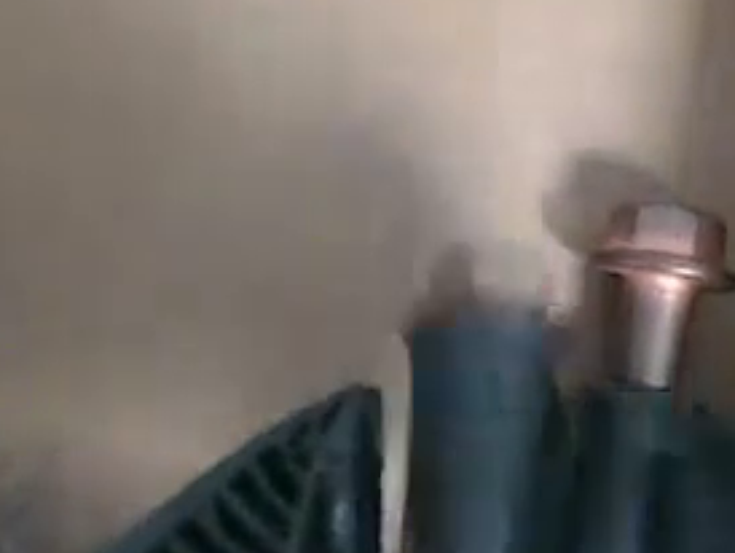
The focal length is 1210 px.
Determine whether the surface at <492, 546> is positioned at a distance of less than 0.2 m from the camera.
yes

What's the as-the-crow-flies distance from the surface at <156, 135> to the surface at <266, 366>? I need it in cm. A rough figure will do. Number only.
4

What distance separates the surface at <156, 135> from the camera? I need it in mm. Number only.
182

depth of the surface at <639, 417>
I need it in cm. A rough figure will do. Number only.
14

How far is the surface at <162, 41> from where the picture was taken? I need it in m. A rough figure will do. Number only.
0.18

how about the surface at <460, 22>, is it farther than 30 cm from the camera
no

